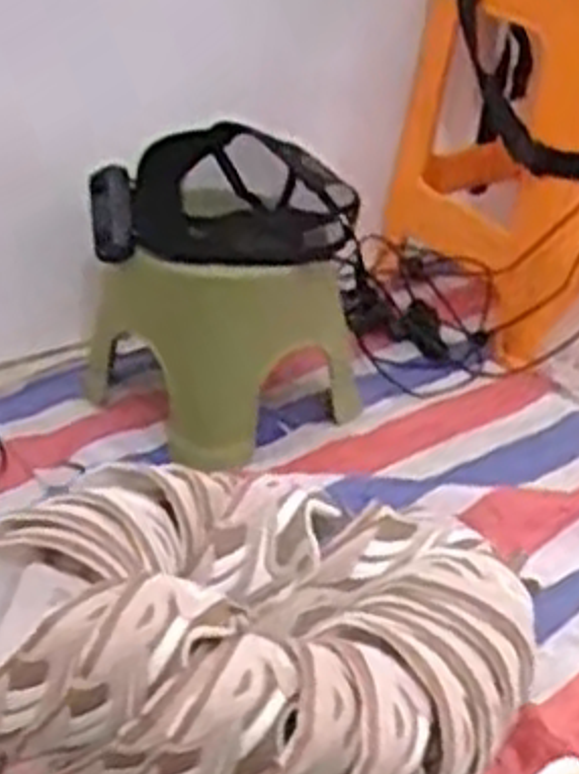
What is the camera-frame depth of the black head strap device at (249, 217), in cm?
146.1
